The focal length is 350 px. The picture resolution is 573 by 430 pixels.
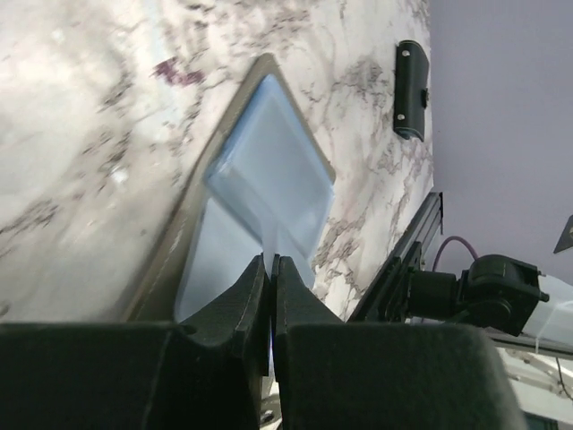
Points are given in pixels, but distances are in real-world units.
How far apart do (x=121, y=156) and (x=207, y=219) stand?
0.04 m

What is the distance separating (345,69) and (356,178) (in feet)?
0.30

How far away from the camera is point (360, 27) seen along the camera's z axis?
1.018 ft

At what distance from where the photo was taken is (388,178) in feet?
1.33

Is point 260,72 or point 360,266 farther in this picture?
point 360,266

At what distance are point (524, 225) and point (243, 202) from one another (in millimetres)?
663

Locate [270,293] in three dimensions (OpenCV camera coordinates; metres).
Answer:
(-0.006, 0.022, 0.107)

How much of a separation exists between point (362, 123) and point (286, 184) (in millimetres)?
164

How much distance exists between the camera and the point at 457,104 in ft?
2.06

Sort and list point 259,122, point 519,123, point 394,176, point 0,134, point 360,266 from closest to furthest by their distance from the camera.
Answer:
point 0,134 < point 259,122 < point 360,266 < point 394,176 < point 519,123

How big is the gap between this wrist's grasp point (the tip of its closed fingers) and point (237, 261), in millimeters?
24

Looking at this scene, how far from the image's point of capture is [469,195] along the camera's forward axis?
2.214 feet

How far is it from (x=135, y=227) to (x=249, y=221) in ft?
0.19

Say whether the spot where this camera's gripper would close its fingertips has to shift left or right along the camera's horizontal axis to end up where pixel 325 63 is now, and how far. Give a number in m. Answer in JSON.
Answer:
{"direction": "right", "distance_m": 0.033}

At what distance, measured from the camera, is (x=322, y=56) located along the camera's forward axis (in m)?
0.25

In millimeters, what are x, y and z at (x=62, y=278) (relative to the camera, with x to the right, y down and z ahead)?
(-70, 18, 106)

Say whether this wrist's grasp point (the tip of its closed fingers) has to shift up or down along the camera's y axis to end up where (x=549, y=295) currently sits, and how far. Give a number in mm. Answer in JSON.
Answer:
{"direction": "down", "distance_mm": 62}

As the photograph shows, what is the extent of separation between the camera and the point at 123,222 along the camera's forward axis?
0.12 m

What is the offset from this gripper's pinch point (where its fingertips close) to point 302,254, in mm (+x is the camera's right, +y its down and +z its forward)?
(14, 2, 60)

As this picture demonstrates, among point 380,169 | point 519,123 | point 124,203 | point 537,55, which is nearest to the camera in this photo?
point 124,203

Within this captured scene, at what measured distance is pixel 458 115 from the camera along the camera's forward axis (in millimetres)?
631

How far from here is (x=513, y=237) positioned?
0.66 m

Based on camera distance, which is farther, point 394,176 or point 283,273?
point 394,176

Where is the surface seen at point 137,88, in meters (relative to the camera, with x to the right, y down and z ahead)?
(-0.055, -0.047, 0.125)

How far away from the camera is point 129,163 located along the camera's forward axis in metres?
0.12

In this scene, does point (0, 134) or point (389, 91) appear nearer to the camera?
point (0, 134)

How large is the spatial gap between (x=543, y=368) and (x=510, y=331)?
1053 millimetres
